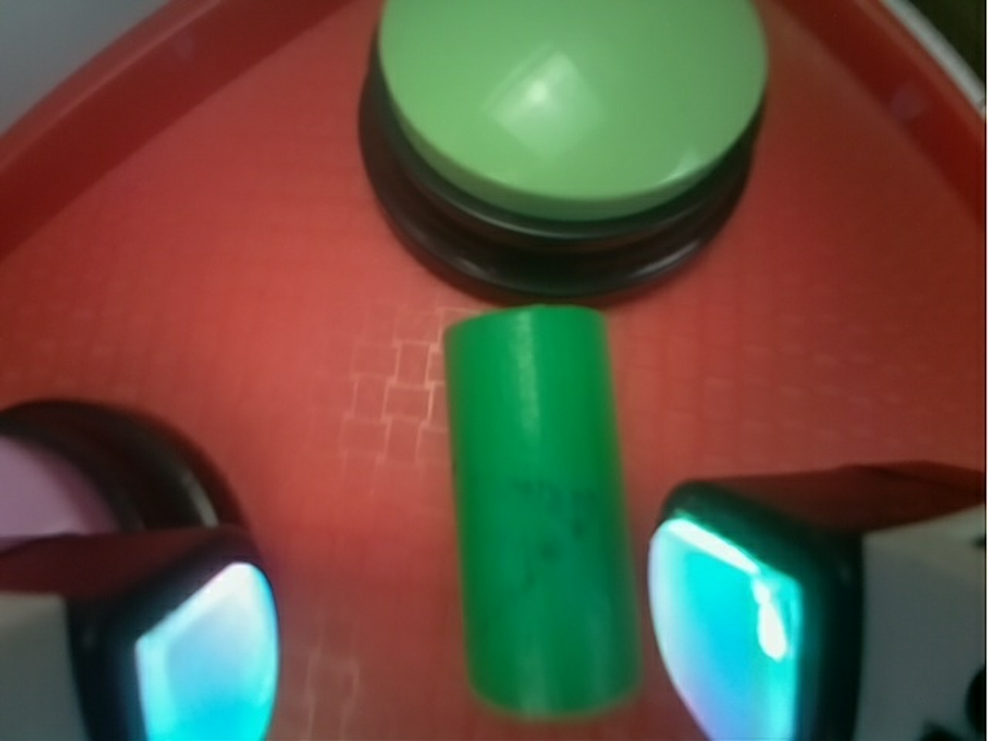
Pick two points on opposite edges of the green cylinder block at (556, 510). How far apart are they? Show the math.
True size ≈ 2.8 cm
Endpoints: (458, 518), (625, 505)
Size in the image = √((625 − 458)² + (518 − 505)²) = 168 px
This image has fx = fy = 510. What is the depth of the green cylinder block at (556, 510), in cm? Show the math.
Distance = focal length × true size ÷ size in the image = 510 × 2.8 ÷ 168 = 8.5 cm
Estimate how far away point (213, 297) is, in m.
0.117
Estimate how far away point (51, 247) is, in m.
0.120
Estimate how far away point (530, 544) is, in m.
0.077
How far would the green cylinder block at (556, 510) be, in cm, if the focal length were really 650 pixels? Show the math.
Distance = focal length × true size ÷ size in the image = 650 × 2.8 ÷ 168 = 10.8 cm
